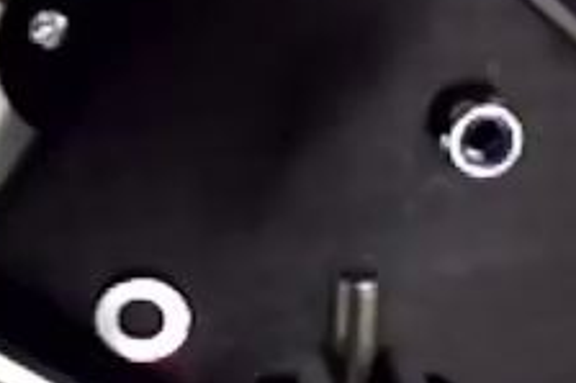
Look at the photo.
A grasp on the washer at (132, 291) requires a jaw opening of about 25mm.
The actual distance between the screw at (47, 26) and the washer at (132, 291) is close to 71mm.
